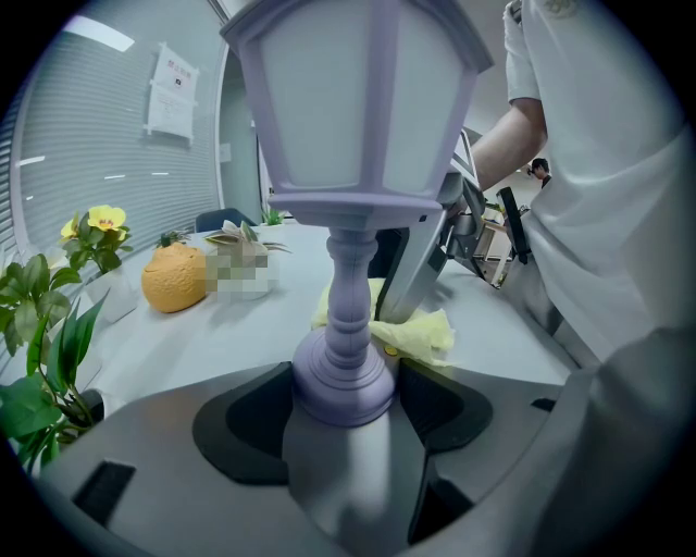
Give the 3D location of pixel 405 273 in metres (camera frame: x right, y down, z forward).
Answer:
(0.041, -0.004, 0.115)

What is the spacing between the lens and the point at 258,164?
1535mm

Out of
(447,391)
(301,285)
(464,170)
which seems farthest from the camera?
(301,285)

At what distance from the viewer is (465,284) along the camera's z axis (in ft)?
0.776

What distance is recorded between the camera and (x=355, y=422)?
0.244 feet

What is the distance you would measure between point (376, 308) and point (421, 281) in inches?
1.54

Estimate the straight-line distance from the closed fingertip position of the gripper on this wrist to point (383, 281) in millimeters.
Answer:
61

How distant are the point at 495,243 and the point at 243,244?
3.235 metres

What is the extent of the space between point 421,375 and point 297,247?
13.12 inches

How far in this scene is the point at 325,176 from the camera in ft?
0.109

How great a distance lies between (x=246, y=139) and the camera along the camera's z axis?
1.325 m

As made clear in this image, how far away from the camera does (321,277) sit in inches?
9.04

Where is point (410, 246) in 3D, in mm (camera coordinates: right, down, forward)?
(47, -25, 118)

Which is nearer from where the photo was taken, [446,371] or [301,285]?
[446,371]

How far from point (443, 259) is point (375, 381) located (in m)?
0.099

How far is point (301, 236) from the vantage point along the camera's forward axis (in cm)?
42.8

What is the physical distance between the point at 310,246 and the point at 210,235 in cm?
22.5

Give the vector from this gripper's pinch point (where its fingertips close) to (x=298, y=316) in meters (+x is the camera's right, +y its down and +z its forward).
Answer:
(-0.058, -0.017, 0.049)

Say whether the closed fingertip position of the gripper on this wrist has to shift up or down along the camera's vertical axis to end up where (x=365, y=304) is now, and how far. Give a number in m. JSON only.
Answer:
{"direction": "up", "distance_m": 0.043}

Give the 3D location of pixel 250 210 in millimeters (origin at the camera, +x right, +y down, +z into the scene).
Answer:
(-1174, -839, 1725)

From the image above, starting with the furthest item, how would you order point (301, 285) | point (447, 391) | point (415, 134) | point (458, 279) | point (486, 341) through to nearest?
point (458, 279)
point (301, 285)
point (486, 341)
point (447, 391)
point (415, 134)

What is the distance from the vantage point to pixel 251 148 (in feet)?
4.612

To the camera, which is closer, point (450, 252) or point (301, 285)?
point (450, 252)

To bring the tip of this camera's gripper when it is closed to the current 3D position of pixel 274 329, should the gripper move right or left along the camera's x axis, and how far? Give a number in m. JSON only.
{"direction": "left", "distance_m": 0.076}

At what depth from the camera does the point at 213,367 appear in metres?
0.098

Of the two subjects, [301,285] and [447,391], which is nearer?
[447,391]

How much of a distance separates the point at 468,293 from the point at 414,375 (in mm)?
206
